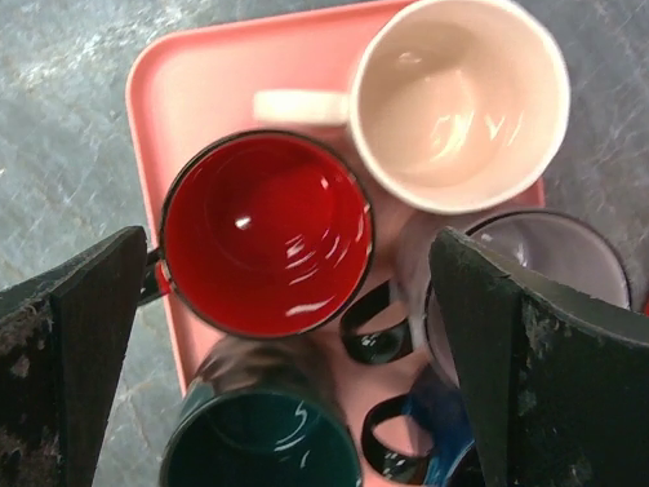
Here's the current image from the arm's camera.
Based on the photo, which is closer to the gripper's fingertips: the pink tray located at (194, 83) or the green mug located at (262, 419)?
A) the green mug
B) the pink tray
B
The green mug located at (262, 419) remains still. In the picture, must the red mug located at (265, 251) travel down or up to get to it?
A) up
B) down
B
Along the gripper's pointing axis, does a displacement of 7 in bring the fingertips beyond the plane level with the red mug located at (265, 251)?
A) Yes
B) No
A
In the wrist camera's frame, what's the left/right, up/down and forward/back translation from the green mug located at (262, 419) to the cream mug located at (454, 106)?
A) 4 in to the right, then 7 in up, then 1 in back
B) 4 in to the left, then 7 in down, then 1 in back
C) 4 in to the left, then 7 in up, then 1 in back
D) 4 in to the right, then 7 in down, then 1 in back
A
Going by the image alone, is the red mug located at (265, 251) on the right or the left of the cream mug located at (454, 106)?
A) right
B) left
B
